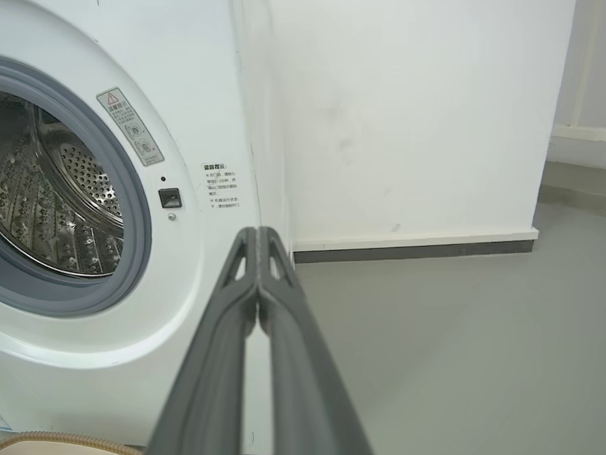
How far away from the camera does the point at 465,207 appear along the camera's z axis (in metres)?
0.987

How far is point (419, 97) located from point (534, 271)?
1.817 feet

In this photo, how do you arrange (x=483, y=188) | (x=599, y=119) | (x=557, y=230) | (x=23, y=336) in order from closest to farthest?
(x=23, y=336)
(x=483, y=188)
(x=557, y=230)
(x=599, y=119)

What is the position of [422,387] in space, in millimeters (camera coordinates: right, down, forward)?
(226, 306, 679)

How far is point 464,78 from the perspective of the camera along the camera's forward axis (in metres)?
0.837

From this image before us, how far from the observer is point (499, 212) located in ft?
3.245

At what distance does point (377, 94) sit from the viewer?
0.858 metres

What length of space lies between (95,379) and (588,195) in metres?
1.514

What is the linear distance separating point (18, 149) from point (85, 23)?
22.28 inches

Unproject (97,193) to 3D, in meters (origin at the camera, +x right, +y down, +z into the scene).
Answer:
(-0.491, -0.081, 0.730)

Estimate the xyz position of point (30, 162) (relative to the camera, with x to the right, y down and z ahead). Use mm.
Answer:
(-606, -146, 650)

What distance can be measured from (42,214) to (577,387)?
111.0 cm

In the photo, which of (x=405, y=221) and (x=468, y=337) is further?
(x=405, y=221)

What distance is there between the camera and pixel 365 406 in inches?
25.53

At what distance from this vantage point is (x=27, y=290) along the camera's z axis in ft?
1.434

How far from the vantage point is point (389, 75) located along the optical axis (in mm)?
837

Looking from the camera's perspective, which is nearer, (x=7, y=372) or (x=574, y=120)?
(x=7, y=372)

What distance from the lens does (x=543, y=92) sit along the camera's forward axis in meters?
0.846

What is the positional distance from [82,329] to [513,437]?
704 mm

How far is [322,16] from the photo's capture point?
2.562ft

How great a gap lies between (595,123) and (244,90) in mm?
1508

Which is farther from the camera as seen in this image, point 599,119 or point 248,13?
point 599,119

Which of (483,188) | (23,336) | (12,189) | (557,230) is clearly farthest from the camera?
(557,230)
